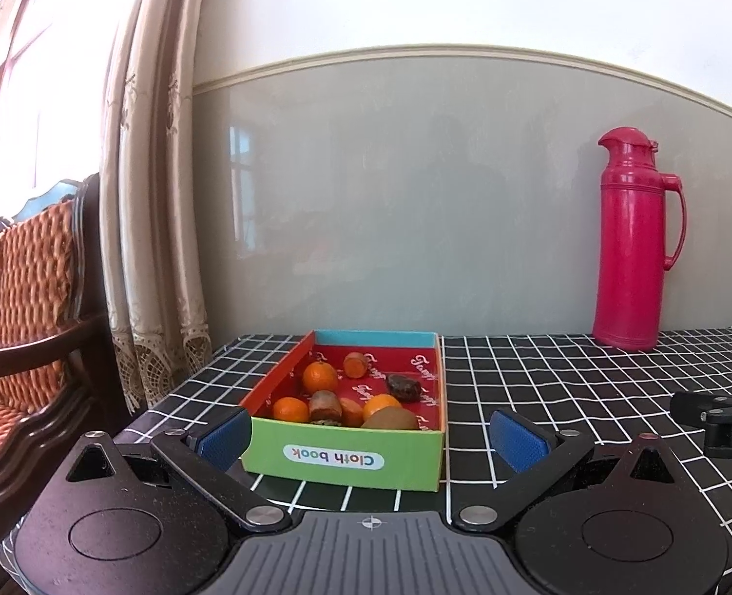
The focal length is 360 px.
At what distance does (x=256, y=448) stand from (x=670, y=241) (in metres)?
0.80

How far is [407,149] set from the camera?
61.3cm

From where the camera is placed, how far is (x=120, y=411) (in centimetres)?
64.0

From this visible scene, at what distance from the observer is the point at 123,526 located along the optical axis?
4.5 centimetres

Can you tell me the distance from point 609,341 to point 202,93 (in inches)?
37.07

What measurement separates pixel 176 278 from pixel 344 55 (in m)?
0.54

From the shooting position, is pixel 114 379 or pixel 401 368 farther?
pixel 114 379

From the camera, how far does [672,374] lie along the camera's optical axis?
0.38 metres

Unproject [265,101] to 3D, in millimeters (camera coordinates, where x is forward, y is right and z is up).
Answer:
(634, -200, 393)

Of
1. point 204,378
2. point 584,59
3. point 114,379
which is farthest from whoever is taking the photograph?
point 114,379

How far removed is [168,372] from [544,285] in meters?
0.73

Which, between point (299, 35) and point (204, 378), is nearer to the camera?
point (204, 378)

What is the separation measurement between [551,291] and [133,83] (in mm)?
883

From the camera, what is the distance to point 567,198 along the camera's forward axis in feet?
1.90

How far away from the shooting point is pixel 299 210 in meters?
0.67

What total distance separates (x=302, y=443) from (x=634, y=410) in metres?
0.36

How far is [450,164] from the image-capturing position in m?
0.61

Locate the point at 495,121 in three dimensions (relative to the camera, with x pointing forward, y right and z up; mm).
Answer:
(577, 232, 323)

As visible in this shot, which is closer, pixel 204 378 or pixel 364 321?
pixel 204 378

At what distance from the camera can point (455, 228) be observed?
62.6 cm

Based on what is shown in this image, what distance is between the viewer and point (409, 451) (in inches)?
9.44

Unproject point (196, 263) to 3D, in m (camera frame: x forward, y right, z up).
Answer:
(0.653, -0.329, 0.070)

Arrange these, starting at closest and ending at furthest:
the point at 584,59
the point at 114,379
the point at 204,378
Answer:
the point at 204,378 → the point at 584,59 → the point at 114,379
